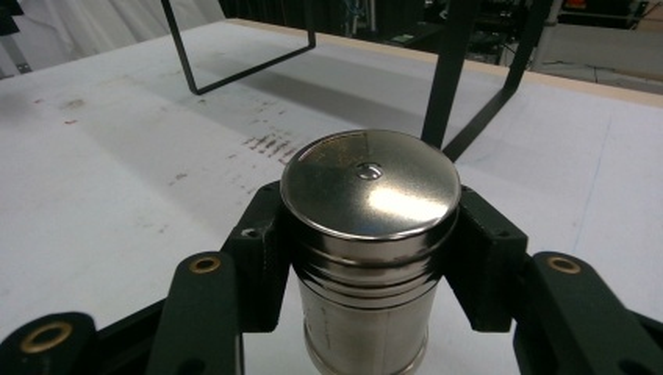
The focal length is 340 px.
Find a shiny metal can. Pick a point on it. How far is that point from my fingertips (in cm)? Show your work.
Where the fingertips would meet: at (358, 206), depth ≈ 11.2 cm
Shiny metal can: at (369, 241), depth ≈ 6.1 cm
Ahead = object depth − fingertip depth = 6.1 − 11.2 = -5.1 cm
Right of the fingertips ≈ -0.2 cm
Down from the fingertips ≈ 0.3 cm
Straight-line distance = √(ahead² + right² + down²) = √((-5.1)² + (-0.2)² + 0.3²) = 5.1 cm
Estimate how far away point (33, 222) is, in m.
0.24
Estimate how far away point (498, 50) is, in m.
1.45
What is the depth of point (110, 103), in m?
0.39
